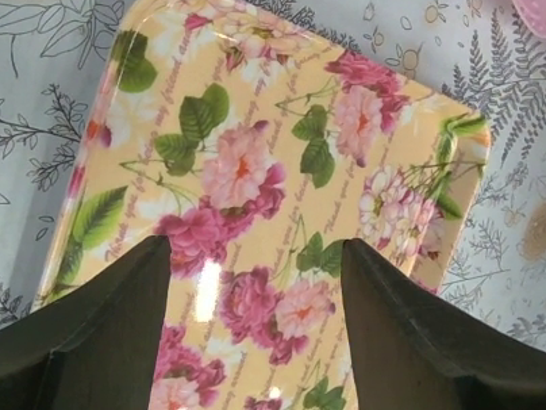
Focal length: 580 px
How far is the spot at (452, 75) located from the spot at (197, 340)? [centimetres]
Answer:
18.1 cm
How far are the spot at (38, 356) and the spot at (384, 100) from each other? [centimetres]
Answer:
21.9 cm
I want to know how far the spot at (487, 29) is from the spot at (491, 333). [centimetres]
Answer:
25.2 cm
